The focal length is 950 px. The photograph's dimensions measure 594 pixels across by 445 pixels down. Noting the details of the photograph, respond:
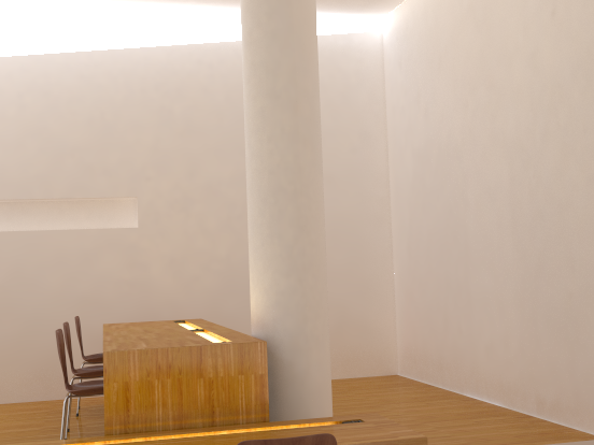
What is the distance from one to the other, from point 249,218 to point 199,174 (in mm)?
3099

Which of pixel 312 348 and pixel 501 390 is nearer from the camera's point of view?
pixel 312 348

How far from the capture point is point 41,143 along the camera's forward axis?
805 cm

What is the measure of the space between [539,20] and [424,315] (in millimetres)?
2994

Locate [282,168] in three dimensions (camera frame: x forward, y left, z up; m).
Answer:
(5.14, 0.08, 0.29)

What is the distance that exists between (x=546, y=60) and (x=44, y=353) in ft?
15.5

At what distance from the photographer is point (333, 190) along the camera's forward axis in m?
8.51

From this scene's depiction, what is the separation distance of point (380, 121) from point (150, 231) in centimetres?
227

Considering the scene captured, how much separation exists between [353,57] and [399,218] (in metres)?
1.55

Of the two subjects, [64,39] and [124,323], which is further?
[64,39]

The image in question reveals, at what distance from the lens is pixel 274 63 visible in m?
5.17

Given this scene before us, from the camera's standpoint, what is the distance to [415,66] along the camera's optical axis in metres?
7.79

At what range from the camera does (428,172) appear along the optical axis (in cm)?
755

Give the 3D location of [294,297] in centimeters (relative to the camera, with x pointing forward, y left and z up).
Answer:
(510, 1, -40)

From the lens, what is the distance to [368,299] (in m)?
8.50

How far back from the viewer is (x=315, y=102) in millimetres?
5266

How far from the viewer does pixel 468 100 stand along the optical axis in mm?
6671

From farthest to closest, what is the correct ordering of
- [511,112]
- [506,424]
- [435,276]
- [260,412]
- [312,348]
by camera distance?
[435,276]
[511,112]
[506,424]
[312,348]
[260,412]

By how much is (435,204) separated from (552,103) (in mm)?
2131

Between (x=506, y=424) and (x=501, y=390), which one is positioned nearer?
(x=506, y=424)

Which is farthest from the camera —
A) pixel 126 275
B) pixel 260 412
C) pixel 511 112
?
pixel 126 275

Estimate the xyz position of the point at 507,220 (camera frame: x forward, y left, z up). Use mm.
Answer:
(6085, -1357, 10)

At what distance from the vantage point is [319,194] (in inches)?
206
